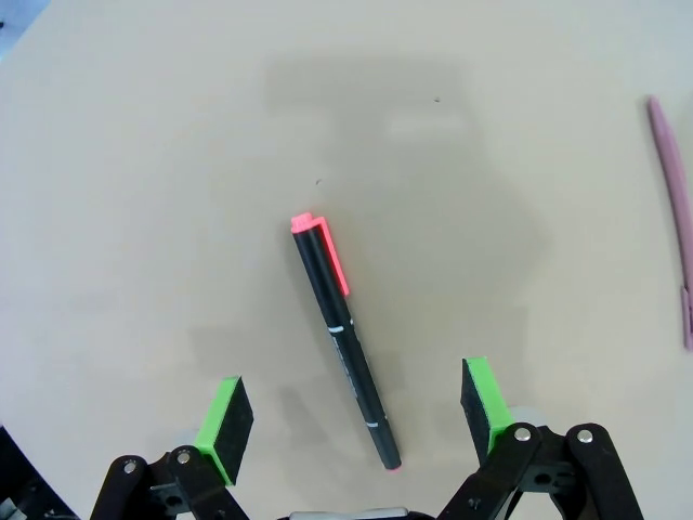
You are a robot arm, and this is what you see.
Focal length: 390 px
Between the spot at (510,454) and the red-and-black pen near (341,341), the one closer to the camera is the spot at (510,454).
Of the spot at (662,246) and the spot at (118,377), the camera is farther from the spot at (118,377).
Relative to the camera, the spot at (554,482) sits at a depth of 8.7 cm.
